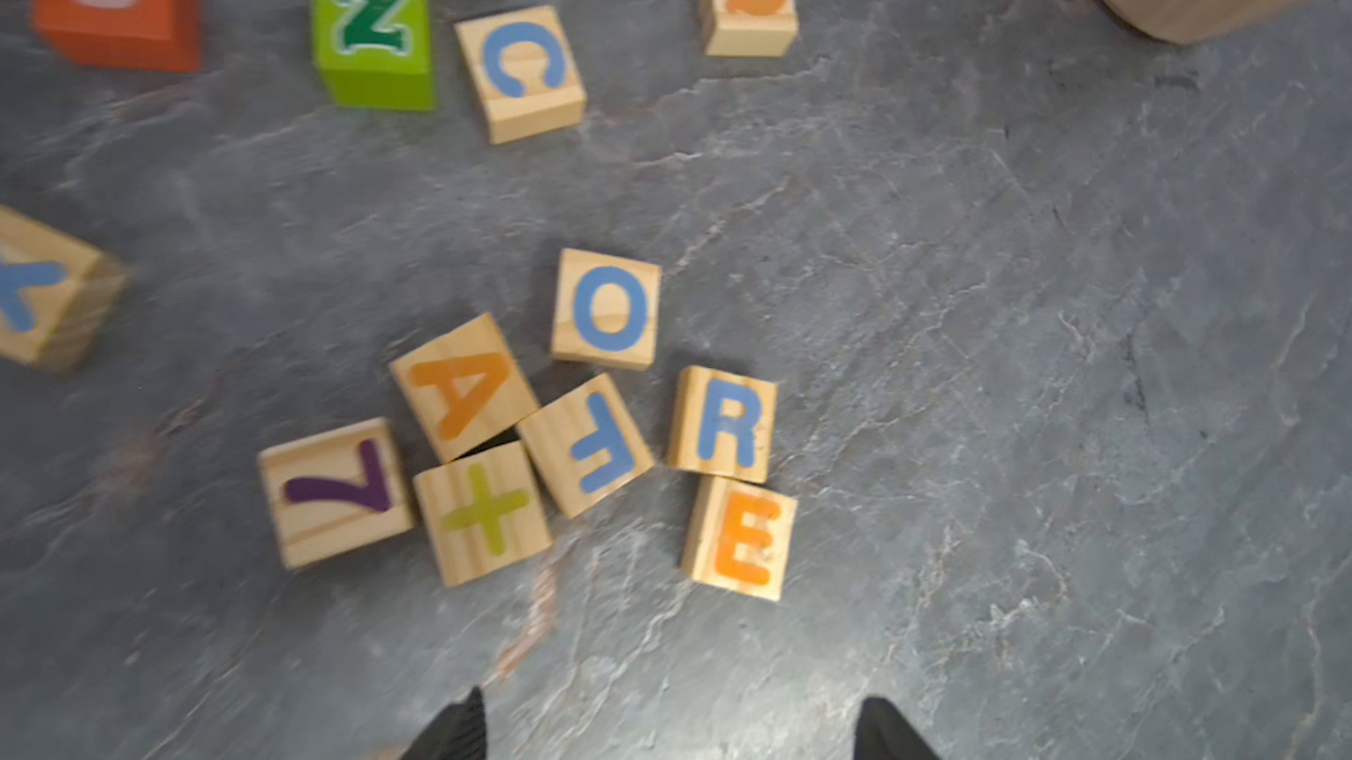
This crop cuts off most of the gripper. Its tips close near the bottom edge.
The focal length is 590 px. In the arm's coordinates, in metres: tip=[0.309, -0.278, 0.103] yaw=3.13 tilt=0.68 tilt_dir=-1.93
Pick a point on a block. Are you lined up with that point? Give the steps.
Block: pixel (8, 284)
Where the gripper would land if it went straight down: (576, 630)
Gap right in the picture ≈ -0.139 m
Gap up in the picture ≈ 0.083 m
Picture right, in the arm's axes = (cos(yaw), sin(yaw)) = (cos(3.13), sin(3.13)) = (-1.000, 0.012)
Picture up, in the arm's axes = (-sin(yaw), cos(yaw)) = (-0.012, -1.000)
Move = gap right * picture right + gap up * picture up = -0.139 * (-1.000, 0.012) + 0.083 * (-0.012, -1.000) = (0.138, -0.085) m
Target = tip + move = (0.309, -0.278) + (0.138, -0.085) = (0.447, -0.363) m
Distance to move = sqrt(0.138^2 + (-0.085)^2) = 0.162 m
Lined up (within 0.02 m)? 0.162 >= 0.02, so no
